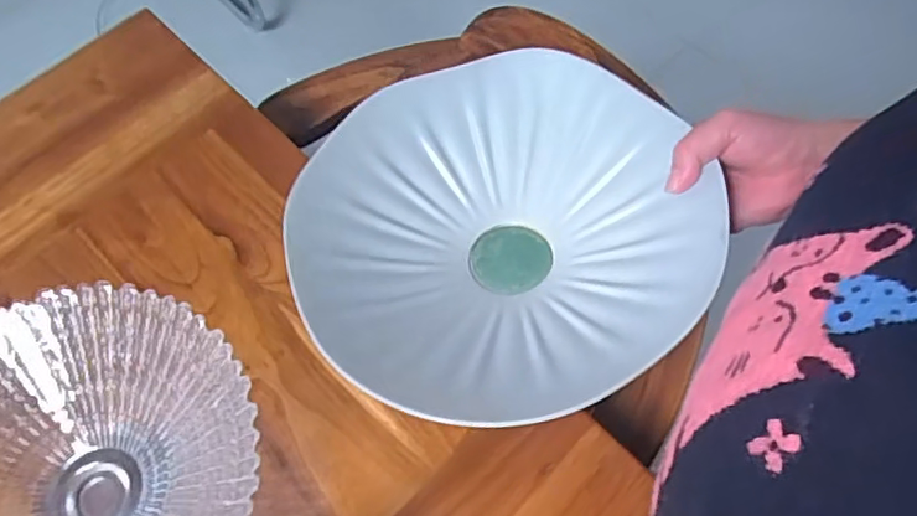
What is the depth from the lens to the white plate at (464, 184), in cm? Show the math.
Opposite edges: (283, 239), (728, 239)
True span across the line of sight ≈ 30.1 cm
Apparent span = 728 − 283 = 445 px
Focal length ≈ 710 px
Depth = focal length × true span / apparent span = 710 × 30.1 / 445 = 48.0 cm
